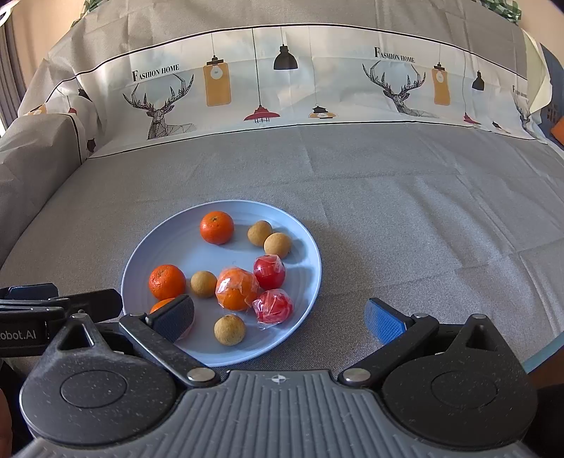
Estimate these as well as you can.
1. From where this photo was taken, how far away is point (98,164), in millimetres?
466
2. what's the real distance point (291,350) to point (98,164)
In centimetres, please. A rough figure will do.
55
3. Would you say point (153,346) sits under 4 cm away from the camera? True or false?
false
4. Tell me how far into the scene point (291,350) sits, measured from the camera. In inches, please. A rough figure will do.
8
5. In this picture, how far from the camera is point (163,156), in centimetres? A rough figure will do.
46
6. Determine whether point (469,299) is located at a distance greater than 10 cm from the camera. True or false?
true
